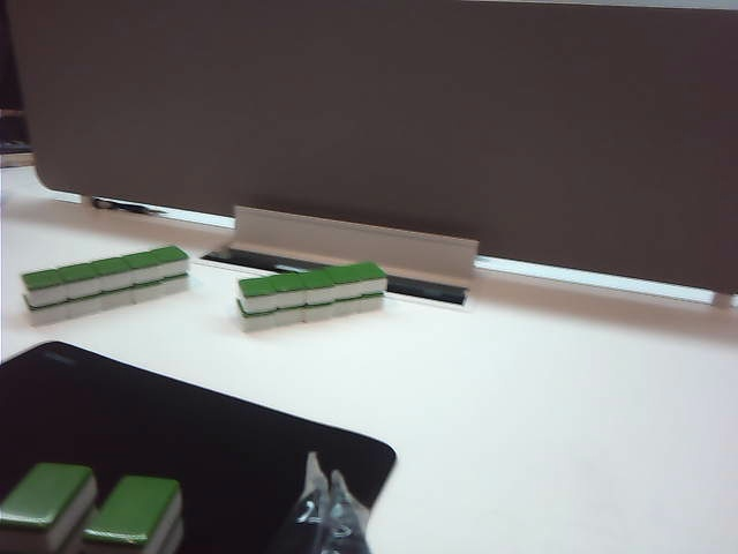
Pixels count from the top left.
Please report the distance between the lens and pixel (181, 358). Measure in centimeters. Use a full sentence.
The depth of pixel (181, 358) is 50.2 cm.
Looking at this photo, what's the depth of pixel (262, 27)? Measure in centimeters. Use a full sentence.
In camera coordinates, pixel (262, 27) has a depth of 69.6 cm.
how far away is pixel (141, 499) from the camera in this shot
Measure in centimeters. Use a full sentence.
Seen from the camera, pixel (141, 499) lies at a depth of 28.5 cm.
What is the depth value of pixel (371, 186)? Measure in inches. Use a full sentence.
Pixel (371, 186) sits 29.3 in from the camera.
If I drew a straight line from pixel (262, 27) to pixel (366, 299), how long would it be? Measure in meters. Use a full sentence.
Pixel (262, 27) and pixel (366, 299) sit about 0.392 m from each other.
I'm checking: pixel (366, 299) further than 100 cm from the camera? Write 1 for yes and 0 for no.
0
